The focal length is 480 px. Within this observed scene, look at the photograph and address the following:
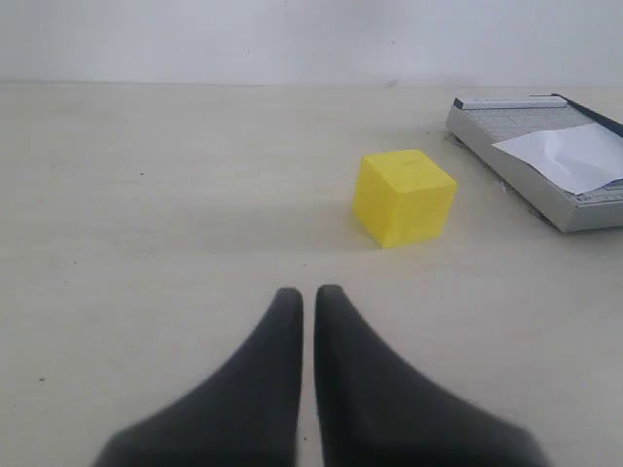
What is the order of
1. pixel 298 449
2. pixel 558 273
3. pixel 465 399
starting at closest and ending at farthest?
1. pixel 298 449
2. pixel 465 399
3. pixel 558 273

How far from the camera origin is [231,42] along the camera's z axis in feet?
2.060

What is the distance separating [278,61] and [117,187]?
32.7 centimetres

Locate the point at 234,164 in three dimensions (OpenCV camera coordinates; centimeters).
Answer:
(-7.5, -4.7, 47.8)

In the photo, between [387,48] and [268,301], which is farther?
[387,48]

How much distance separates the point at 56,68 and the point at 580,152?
2.027 feet

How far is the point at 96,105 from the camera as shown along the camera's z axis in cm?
53.7

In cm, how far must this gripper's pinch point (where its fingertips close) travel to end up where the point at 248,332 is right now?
20.6

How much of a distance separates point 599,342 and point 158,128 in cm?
44.6

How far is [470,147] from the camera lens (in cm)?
55.8

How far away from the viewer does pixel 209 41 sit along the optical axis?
2.037 feet

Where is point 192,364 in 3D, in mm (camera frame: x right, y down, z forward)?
(-71, 92, 290)

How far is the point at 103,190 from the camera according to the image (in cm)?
41.4

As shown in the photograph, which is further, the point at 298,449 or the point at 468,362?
the point at 468,362

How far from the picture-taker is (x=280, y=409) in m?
0.065

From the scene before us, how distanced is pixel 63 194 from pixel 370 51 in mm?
454

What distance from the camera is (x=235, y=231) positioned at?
1.294 ft

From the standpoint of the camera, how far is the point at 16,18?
557 millimetres

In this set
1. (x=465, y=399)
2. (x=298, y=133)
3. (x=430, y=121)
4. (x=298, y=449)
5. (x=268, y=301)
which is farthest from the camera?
(x=430, y=121)

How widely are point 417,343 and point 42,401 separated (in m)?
0.226

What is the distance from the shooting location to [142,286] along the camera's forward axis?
1.091 ft

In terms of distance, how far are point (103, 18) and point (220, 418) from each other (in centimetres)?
62.3

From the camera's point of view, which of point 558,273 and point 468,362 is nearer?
point 468,362

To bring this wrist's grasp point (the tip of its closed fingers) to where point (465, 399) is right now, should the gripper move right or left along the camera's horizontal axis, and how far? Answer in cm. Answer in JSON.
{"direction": "right", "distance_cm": 9.4}

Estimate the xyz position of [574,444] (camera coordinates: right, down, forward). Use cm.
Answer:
(15.5, 13.6, 28.3)

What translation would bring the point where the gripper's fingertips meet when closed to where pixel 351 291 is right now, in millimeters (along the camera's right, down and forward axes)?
(30, 28, 237)

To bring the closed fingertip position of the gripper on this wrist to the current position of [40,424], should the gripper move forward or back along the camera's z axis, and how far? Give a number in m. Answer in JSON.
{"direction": "forward", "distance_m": 0.130}
